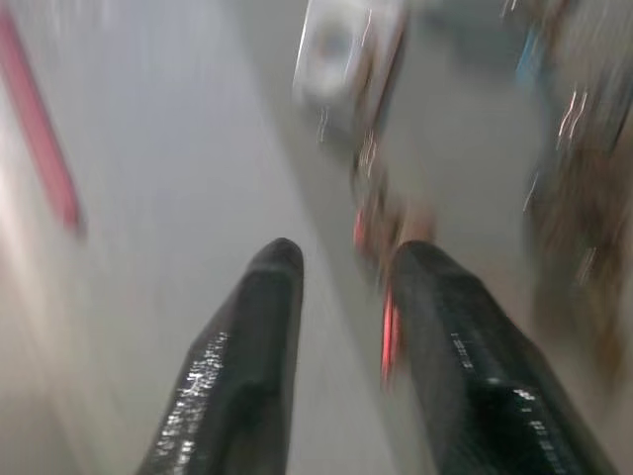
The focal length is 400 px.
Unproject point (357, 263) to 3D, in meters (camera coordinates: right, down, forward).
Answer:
(0.015, 0.012, 0.151)

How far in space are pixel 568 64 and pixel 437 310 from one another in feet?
0.20

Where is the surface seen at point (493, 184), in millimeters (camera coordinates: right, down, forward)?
(46, -12, 105)

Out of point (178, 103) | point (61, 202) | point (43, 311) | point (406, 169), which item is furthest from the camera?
point (43, 311)

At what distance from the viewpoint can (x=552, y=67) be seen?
0.09 meters

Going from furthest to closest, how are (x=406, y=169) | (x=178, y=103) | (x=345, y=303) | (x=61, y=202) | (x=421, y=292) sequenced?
(x=61, y=202) > (x=178, y=103) > (x=345, y=303) > (x=406, y=169) > (x=421, y=292)

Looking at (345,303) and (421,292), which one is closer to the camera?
(421,292)

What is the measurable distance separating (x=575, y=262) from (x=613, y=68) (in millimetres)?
42

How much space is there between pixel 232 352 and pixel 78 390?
952mm

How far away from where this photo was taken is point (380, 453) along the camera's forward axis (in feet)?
0.55

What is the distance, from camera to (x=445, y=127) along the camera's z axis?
0.370 feet

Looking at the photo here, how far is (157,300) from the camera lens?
0.34 m

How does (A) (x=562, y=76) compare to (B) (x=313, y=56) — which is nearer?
(A) (x=562, y=76)

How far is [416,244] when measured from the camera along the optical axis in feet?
0.33

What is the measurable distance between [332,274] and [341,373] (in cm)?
4.5

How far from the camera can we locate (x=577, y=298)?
0.10 meters

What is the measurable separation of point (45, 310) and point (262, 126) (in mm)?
919

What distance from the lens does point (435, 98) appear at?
0.370 ft

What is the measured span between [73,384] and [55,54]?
715 millimetres

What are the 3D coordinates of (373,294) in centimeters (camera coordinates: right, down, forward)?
(2.1, 2.3, 14.8)

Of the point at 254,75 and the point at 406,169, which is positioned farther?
the point at 254,75

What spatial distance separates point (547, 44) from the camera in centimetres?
8.8

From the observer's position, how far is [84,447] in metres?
0.87
